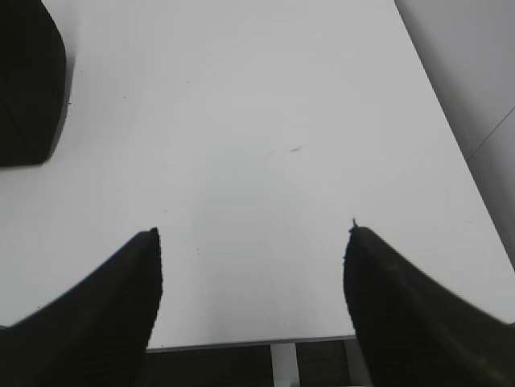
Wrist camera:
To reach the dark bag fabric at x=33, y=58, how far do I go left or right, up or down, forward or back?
19.1 centimeters to the left, then 2.4 centimeters up, then 27.0 centimeters forward
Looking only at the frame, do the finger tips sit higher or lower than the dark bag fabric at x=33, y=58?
lower
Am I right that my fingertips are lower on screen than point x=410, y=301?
no
